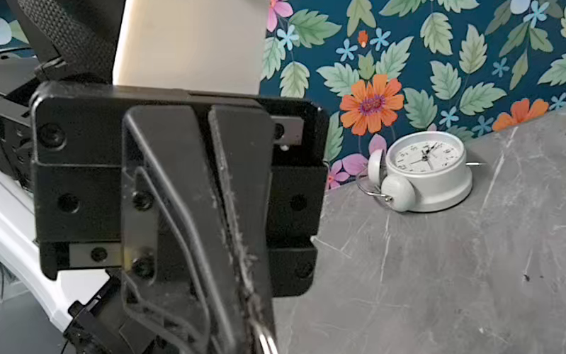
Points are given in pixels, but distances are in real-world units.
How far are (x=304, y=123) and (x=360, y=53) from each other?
1.935 ft

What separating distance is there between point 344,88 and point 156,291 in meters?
0.650

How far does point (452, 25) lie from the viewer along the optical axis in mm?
753

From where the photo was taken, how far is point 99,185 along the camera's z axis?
0.150 metres

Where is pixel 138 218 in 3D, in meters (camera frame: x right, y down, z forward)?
(-0.044, 0.012, 0.143)

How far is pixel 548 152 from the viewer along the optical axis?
0.689 metres

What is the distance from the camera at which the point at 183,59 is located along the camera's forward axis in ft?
0.524

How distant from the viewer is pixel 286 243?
0.182 m

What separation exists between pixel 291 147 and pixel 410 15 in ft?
2.019

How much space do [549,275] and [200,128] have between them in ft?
1.627

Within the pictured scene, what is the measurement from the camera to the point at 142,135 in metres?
0.130

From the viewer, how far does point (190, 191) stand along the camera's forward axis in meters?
0.119

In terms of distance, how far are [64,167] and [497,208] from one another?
58.6 cm

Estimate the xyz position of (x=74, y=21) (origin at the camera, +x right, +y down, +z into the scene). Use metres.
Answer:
(-0.090, -0.062, 0.203)

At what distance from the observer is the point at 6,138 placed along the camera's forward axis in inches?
10.39

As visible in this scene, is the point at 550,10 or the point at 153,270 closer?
the point at 153,270

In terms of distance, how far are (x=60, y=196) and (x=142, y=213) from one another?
3.1cm

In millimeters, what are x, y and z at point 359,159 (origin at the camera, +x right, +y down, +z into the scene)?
(127, -26, 815)

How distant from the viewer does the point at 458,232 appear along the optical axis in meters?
0.603
